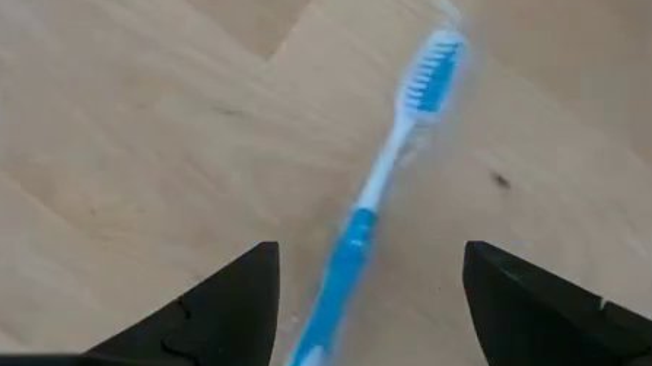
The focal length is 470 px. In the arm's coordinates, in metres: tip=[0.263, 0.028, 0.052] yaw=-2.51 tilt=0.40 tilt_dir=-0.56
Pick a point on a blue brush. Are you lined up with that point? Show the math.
Blue brush: at (371, 212)
Spot straight below the gripper: (382, 232)
Gap right in the image ~ -0.004 m
Gap up in the image ~ 0.007 m
Image right, in the arm's axes = (cos(yaw), sin(yaw)) = (cos(-2.51), sin(-2.51)) = (-0.807, -0.590)
Image up, in the arm's axes = (-sin(yaw), cos(yaw)) = (0.590, -0.807)
Move = gap right * image right + gap up * image up = -0.004 * (-0.807, -0.590) + 0.007 * (0.590, -0.807) = (0.007, -0.003) m
Target = tip + move = (0.263, 0.028) + (0.007, -0.003) = (0.270, 0.025) m
Length of the move = sqrt(0.007**2 + (-0.003)**2) = 0.008 m
Lined up (within 0.02 m)? 0.008 < 0.02, so yes
